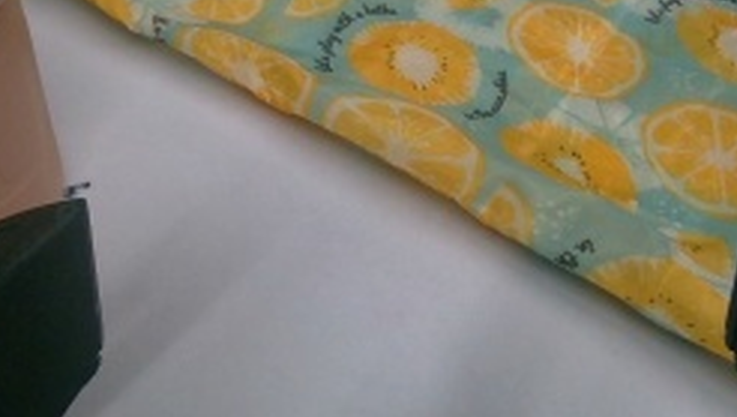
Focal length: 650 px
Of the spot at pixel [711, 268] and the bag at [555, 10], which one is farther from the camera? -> bag at [555, 10]
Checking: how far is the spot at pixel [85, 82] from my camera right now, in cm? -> 21.0
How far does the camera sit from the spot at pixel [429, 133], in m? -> 0.192
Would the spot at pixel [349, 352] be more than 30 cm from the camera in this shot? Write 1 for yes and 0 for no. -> 0
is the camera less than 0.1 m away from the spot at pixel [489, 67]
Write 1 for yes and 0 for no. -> 0
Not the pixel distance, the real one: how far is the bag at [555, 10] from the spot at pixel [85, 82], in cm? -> 17.7
